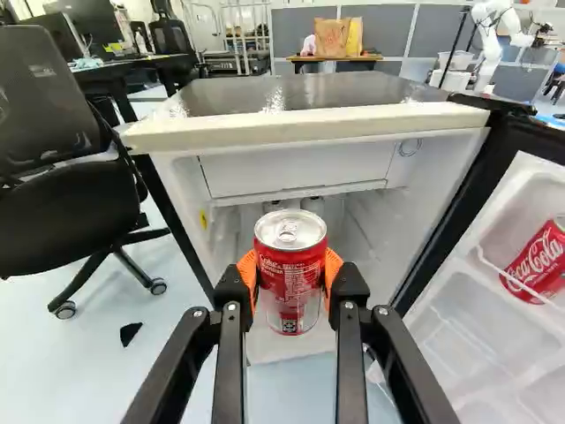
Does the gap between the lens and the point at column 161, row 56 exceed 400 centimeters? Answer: No.
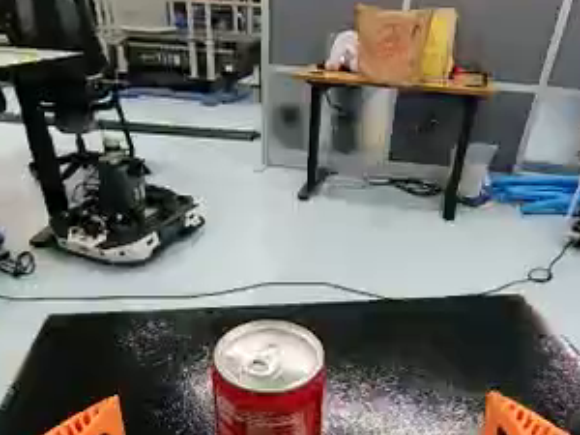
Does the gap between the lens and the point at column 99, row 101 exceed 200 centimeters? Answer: Yes.
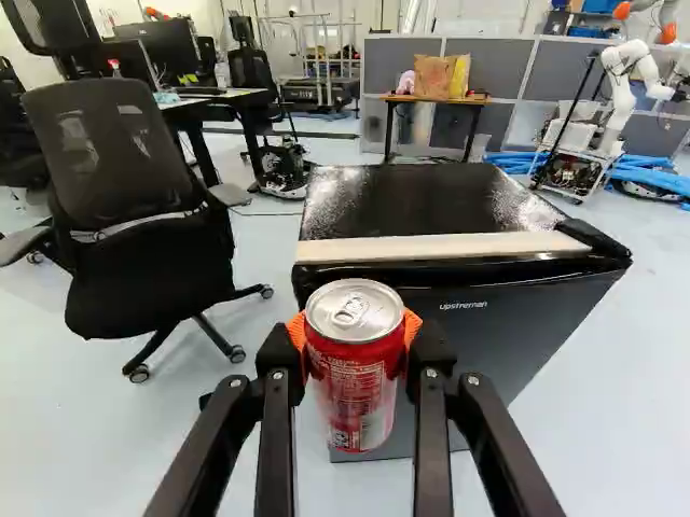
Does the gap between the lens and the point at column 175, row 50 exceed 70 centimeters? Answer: Yes.
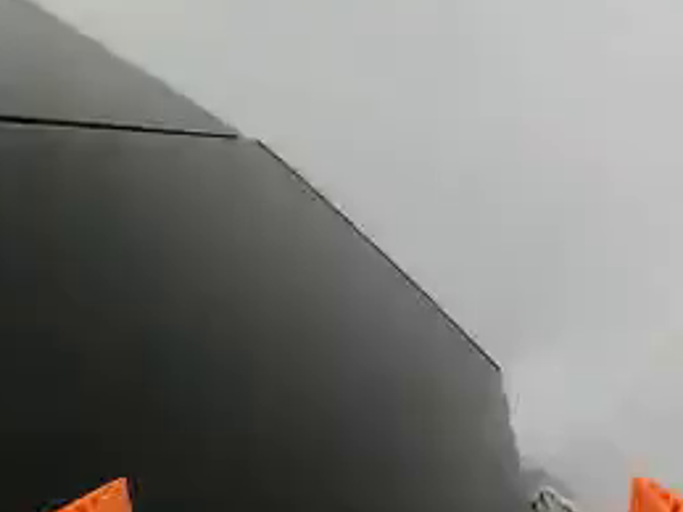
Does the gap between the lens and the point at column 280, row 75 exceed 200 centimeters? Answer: No.
